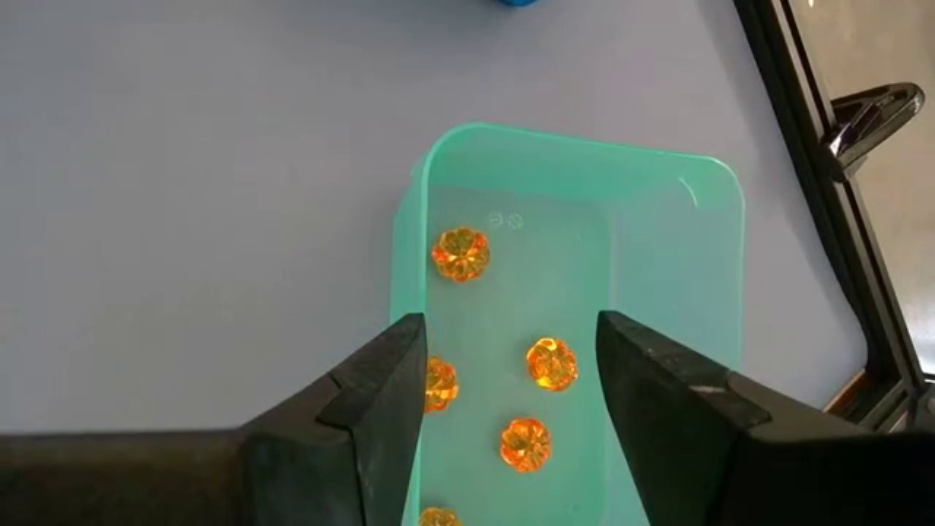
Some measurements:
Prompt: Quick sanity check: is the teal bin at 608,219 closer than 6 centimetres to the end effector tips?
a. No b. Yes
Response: a

